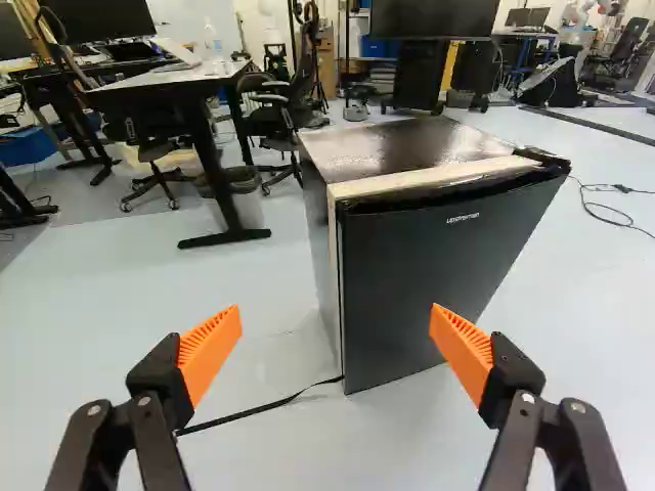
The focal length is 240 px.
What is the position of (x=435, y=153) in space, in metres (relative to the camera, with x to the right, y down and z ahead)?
(0.207, -0.219, 0.516)

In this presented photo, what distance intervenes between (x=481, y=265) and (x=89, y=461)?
660 millimetres

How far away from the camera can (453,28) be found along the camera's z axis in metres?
2.72

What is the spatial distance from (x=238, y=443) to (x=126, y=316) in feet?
2.82

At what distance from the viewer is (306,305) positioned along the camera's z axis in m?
1.20

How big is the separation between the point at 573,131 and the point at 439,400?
14.054 feet

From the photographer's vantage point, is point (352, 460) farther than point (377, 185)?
Yes

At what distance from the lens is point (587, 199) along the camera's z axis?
1.90m

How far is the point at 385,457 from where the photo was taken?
764mm

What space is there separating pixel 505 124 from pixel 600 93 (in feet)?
11.93

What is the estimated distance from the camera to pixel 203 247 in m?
1.54

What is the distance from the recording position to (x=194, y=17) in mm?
3082

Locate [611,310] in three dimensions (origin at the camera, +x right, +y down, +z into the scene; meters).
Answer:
(1.324, 0.259, 1.141)

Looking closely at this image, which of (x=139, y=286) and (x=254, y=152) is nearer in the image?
(x=139, y=286)

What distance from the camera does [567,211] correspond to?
178.0 cm

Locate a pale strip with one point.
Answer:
(333, 277)

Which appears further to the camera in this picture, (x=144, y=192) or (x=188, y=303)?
(x=144, y=192)

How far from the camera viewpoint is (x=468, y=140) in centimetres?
57.3
